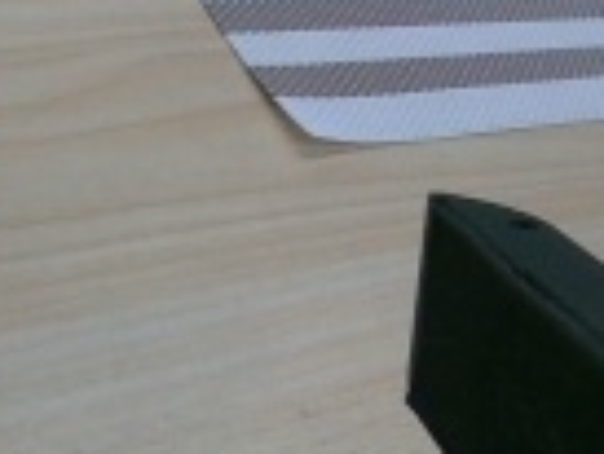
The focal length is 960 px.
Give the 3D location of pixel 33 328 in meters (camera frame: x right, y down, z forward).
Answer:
(-0.043, 0.016, 0.150)

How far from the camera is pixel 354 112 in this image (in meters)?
0.23

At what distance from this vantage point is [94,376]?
5.92 inches

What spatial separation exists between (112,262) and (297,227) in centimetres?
4.2

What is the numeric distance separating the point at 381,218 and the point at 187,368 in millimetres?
63

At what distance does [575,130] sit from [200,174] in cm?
11.4

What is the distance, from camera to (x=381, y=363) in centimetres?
18.0

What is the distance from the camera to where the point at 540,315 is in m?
0.09

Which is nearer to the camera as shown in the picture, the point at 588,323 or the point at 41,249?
the point at 588,323

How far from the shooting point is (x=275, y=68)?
0.22 meters

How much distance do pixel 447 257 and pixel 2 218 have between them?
0.295ft

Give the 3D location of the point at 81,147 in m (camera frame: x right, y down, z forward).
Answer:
(-0.042, -0.015, 0.180)

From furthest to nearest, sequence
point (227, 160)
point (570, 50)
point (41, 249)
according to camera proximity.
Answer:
1. point (570, 50)
2. point (227, 160)
3. point (41, 249)

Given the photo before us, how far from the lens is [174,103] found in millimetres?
200

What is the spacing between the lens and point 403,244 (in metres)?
0.20

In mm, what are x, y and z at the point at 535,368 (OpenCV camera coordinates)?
(19, 12, 86)

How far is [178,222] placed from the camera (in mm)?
180

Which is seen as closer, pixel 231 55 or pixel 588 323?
pixel 588 323

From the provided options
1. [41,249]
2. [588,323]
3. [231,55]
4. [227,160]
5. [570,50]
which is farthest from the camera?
[570,50]

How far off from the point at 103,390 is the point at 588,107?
0.17 metres

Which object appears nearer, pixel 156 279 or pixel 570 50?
pixel 156 279

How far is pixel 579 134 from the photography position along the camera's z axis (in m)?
0.26
